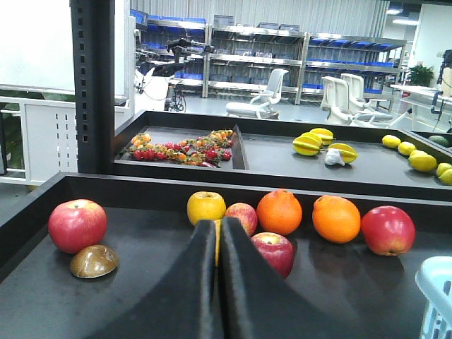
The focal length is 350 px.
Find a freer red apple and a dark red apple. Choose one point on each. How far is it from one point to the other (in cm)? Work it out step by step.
Freer red apple: at (273, 246), depth ≈ 55.6 cm
Dark red apple: at (388, 229), depth ≈ 64.9 cm
Difference across the image ≈ 22.8 cm
Depth difference = 64.9 − 55.6 = 9.3 cm
Distance = √(difference across the image² + depth difference²) = √(22.8² + 9.3²) = 24.6 cm
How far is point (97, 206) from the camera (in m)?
0.611
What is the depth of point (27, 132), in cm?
143.3
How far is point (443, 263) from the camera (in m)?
0.384
